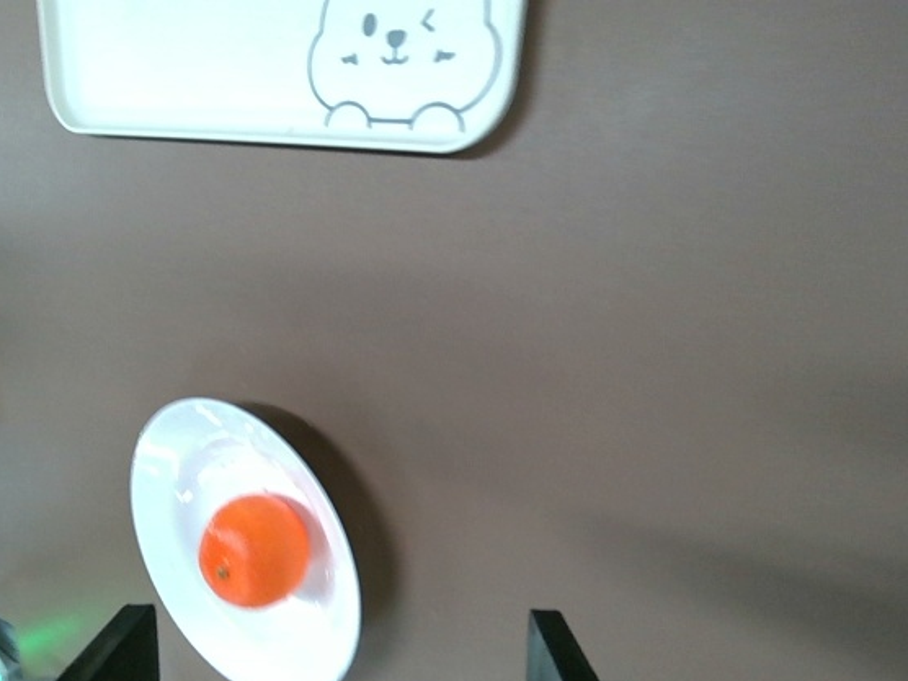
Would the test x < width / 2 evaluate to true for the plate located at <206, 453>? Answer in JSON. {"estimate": "yes"}
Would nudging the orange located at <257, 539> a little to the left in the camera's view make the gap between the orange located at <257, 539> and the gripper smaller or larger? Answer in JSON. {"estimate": "larger"}
